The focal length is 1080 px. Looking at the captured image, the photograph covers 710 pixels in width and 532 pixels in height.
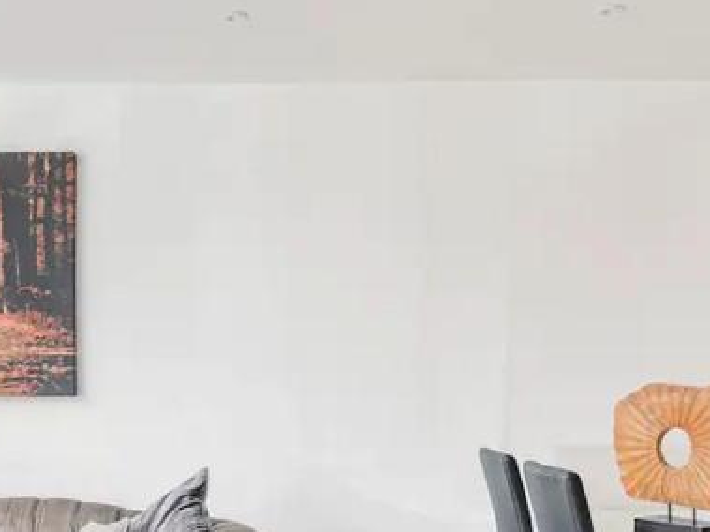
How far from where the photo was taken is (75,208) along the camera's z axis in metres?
4.19

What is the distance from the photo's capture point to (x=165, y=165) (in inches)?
168

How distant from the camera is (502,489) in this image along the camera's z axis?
3251mm

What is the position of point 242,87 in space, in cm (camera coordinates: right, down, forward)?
(-45, -69, 432)

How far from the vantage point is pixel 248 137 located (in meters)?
4.30

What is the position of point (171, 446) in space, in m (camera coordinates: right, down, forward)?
(-0.72, 0.71, 4.12)

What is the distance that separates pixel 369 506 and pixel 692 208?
1.71 metres

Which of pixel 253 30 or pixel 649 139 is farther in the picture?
pixel 649 139

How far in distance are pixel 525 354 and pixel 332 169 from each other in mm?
1048

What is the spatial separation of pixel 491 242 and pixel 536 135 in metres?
0.45

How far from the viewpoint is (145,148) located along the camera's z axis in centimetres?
427

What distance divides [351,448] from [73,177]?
4.98 feet

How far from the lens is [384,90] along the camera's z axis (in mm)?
4359

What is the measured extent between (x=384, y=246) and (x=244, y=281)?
0.57 metres

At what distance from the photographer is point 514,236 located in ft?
14.2

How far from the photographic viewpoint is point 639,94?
14.5 feet

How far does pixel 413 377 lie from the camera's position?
4233mm

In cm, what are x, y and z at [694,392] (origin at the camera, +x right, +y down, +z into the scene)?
(98, 38, 323)

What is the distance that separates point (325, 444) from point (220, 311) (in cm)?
67
